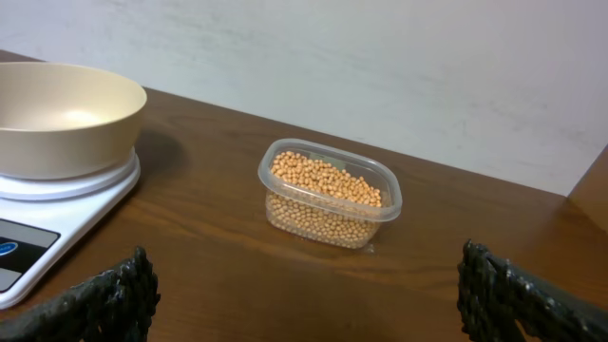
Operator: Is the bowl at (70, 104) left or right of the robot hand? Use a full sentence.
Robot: With the gripper as reference, the bowl at (70, 104) sits to the left.
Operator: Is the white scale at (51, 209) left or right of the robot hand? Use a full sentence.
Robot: With the gripper as reference, the white scale at (51, 209) sits to the left.
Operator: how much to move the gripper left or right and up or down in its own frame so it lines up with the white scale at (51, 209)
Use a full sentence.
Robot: To line the gripper up with the white scale at (51, 209) in its own frame, it should move 23 cm to the left and 8 cm down.
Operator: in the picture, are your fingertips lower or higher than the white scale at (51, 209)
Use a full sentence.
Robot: The fingertips are lower in the picture.
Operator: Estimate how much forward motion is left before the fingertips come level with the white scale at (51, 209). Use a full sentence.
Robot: Along the gripper's pointing direction, the white scale at (51, 209) lies ahead of the fingertips by 16 cm.
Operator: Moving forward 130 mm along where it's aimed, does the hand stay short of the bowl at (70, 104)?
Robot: yes
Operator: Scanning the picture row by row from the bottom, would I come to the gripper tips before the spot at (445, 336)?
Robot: No.
